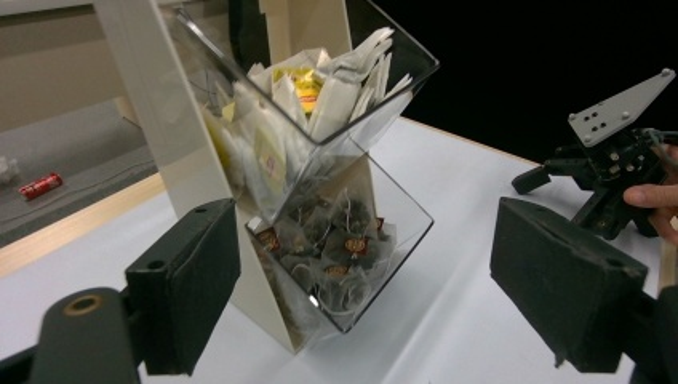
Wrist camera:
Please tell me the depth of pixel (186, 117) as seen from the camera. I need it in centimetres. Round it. 18
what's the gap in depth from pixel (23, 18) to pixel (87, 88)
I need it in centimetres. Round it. 23
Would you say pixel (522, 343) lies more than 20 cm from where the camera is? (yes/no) yes
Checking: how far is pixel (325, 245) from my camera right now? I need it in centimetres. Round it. 28
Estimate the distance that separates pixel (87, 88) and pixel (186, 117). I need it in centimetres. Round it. 149
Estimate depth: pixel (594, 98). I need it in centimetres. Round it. 81
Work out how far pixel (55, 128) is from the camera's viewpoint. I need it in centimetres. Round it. 183
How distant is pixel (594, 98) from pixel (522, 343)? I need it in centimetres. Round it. 78
